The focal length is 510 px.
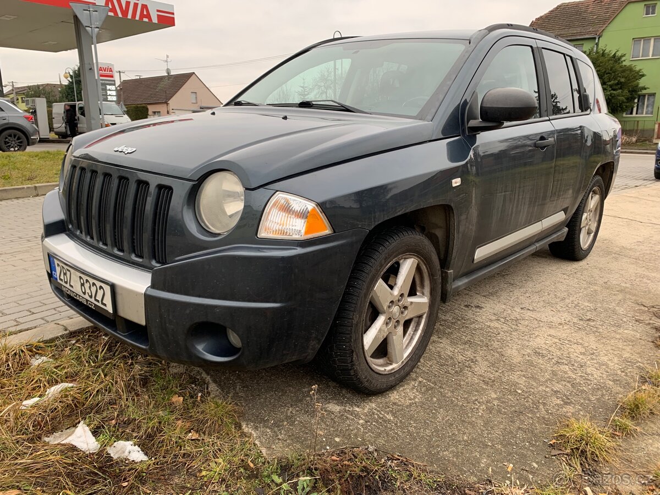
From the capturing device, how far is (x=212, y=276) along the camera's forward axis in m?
1.86

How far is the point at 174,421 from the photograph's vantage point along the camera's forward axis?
2.19 m

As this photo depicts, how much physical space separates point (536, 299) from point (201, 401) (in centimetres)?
264

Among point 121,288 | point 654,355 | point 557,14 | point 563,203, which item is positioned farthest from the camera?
point 557,14

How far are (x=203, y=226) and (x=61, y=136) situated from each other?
24200mm

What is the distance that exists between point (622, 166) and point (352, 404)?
53.0ft

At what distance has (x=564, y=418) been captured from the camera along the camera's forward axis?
7.68ft

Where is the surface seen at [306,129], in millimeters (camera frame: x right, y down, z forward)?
(-108, -533, 2322)

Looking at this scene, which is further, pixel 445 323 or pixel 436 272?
pixel 445 323

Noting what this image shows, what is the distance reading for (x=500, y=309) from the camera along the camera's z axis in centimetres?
364

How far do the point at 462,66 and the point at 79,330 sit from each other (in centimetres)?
261

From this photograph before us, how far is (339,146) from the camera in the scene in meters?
2.07

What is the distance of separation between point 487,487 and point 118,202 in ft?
6.12

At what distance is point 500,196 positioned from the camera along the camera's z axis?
2.94m

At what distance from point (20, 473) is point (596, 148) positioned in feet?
14.5

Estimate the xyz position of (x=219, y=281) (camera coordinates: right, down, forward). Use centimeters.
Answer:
(-40, 12, 186)

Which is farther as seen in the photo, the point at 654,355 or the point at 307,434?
the point at 654,355

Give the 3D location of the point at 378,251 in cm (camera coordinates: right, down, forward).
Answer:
(21, 2, 220)

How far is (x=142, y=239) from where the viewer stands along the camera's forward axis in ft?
6.76

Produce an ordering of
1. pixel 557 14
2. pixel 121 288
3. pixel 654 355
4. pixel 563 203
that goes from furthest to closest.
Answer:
1. pixel 557 14
2. pixel 563 203
3. pixel 654 355
4. pixel 121 288

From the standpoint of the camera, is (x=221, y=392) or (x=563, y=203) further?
(x=563, y=203)

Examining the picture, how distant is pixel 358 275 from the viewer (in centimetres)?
215

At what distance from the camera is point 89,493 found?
1.80 meters
